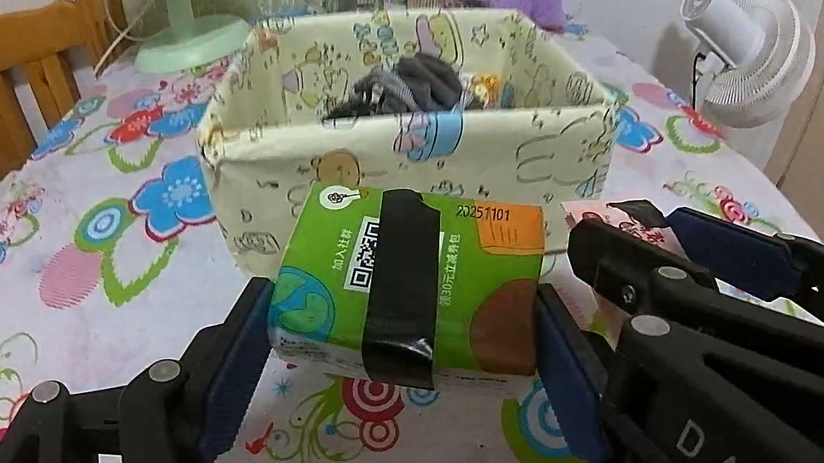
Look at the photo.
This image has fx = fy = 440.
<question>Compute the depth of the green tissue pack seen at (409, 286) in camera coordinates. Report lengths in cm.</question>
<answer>Maybe 11.1 centimetres.</answer>
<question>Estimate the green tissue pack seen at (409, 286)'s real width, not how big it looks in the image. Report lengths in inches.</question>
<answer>2.7 inches or so.</answer>
